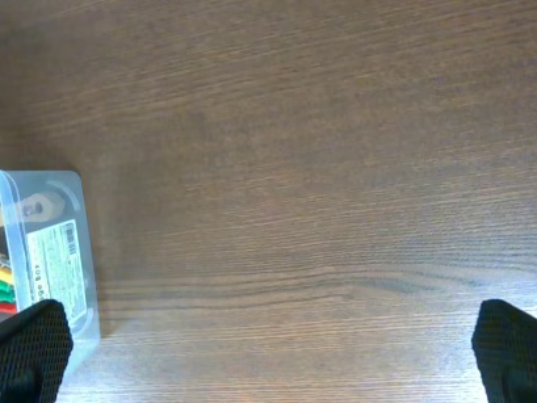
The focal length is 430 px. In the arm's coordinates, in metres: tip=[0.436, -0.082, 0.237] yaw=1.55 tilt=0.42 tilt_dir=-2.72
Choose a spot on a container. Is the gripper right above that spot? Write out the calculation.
Container: at (43, 244)
Going straight down, the gripper lands at: (327, 195)
Gap right in the picture ≈ -0.203 m
Gap up in the picture ≈ -0.034 m
Picture right, in the arm's axes = (cos(yaw), sin(yaw)) = (cos(1.55), sin(1.55)) = (0.021, 1.000)
Picture up, in the arm's axes = (-sin(yaw), cos(yaw)) = (-1.000, 0.021)
Move = gap right × picture right + gap up × picture up = -0.203 × (0.021, 1.000) + (-0.034) × (-1.000, 0.021) = (0.030, -0.204) m
New position = tip + move = (0.436, -0.082) + (0.030, -0.204) = (0.466, -0.286) m
Distance to move = √(0.030² + (-0.204)²) = 0.206 m
Lined up (within 0.02 m)? 0.206 ≥ 0.02, so no
